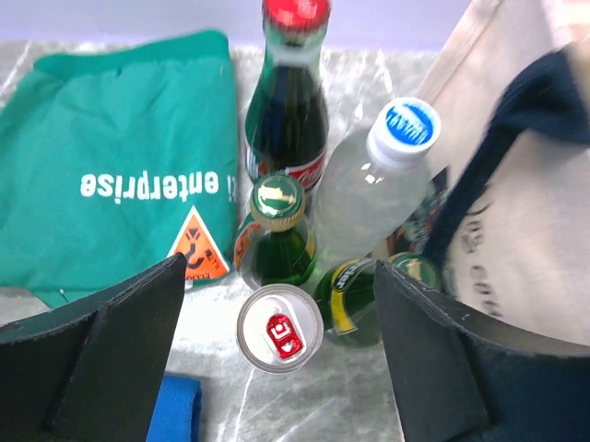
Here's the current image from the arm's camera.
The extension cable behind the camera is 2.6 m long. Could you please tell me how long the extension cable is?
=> 2.6 m
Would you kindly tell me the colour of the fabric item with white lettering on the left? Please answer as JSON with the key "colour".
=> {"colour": "green"}
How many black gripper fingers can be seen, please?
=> Two
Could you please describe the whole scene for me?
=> A group of drinks, including glass bottles and a clear plastic bottle, stands close together on a pale, mottled surface. A fabric item with printed text lies to the left, and a beige bag with a dark strap is on the right. Black gripper parts reach in from the bottom of the view.
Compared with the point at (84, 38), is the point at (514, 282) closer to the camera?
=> Yes.
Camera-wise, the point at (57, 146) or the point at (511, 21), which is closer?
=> The point at (511, 21).
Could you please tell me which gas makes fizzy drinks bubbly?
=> Carbon dioxide makes fizzy drinks bubbly.
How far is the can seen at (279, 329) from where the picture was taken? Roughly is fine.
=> 21 centimeters.
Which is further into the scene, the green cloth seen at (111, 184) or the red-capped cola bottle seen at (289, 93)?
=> The green cloth.
